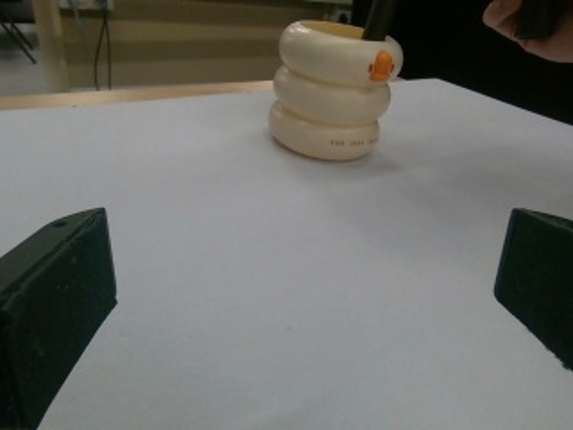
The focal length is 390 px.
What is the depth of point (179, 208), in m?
0.246
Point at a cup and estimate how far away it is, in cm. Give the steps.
Location: (332, 88)
Opposite edges: (272, 81), (388, 102)
Size in the image = √((388 − 272)² + (102 − 81)²) = 118 px
Real size ≈ 9.8 cm
Depth = focal length × real size ÷ size in the image = 390 × 9.8 ÷ 118 = 32.4 cm
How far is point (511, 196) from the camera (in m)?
0.322
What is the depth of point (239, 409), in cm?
14.4
